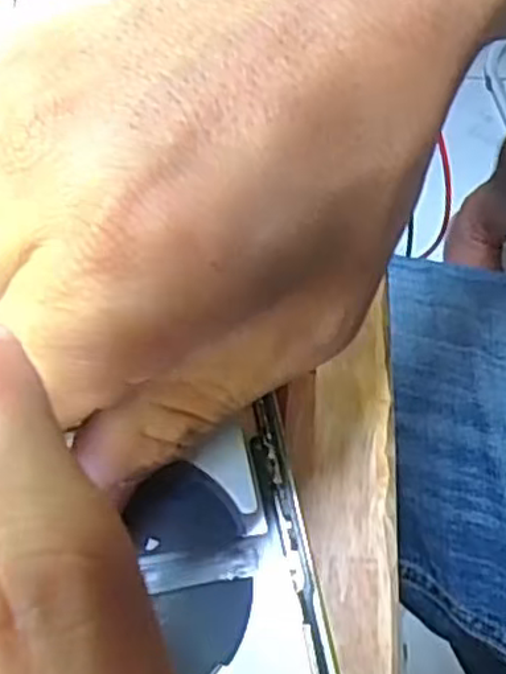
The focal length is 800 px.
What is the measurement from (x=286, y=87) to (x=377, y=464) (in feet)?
0.305

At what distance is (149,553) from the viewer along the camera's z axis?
0.532 ft

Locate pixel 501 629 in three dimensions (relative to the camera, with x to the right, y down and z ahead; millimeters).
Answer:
(114, 135, 370)

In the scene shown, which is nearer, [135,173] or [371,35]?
[135,173]

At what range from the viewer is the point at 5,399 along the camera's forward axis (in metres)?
0.080

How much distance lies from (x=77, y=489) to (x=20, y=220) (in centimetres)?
5.9

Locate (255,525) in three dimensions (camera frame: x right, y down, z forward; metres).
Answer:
(0.001, 0.039, 0.164)

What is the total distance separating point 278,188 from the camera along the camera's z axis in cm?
12.0

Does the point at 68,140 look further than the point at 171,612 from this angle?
No

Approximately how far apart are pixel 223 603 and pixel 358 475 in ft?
0.145

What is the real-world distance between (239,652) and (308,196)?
0.087 metres

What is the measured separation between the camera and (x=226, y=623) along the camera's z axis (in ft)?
0.508

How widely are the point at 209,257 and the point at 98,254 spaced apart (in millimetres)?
15

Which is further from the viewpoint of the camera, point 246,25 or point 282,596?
point 282,596

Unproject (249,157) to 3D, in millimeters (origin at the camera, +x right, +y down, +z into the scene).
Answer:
(-1, -27, 118)

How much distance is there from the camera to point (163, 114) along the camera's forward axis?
0.119 metres

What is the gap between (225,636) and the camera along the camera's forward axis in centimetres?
15.4

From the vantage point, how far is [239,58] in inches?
5.00

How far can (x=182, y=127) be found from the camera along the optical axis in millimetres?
118

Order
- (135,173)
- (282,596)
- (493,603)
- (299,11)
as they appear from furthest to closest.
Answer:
1. (493,603)
2. (282,596)
3. (299,11)
4. (135,173)

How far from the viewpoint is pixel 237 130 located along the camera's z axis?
12.0 cm

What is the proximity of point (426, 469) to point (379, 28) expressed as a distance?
0.896ft

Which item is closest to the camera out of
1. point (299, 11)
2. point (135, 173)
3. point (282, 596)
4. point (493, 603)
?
point (135, 173)
